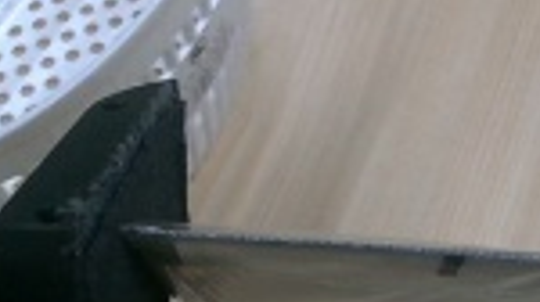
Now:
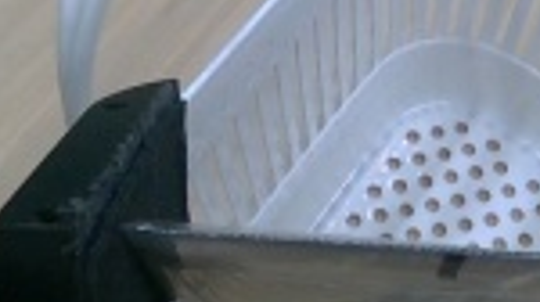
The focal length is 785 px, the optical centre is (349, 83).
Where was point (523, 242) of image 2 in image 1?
[172, 31]
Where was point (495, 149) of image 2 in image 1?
out of view
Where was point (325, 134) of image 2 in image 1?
out of view
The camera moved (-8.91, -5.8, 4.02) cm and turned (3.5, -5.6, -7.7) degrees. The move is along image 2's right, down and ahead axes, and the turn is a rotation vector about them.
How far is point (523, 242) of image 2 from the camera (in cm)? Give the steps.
In image 1: (172, 31)
Lens distortion: small
Without the rotation = (172, 31) rotated by (-3.5, 5.6, 7.7) degrees = (256, 62)
Shift in x = 256 - 523 = -267 px
Pixels from centre = 256 - 349 = -93 px
Depth = (focal length * move right - pixels from centre * move ahead) / shift = (785 * (-8.91) - (-93) * 4.02) / (-267) = (-6994.35 - (-373.86)) / (-267) = -6620.49 / (-267) = 24.8 cm
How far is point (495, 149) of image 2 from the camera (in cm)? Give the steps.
In image 1: out of view, so can't triangulate
Depth by eye ~ 26.3 cm
